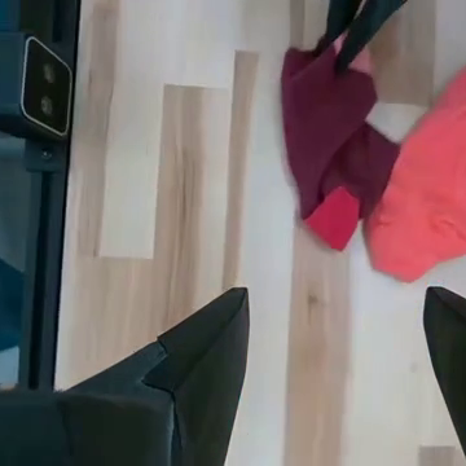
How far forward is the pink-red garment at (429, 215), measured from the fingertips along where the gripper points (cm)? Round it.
15 cm
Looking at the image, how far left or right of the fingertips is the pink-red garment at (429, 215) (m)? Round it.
right: 0.07 m
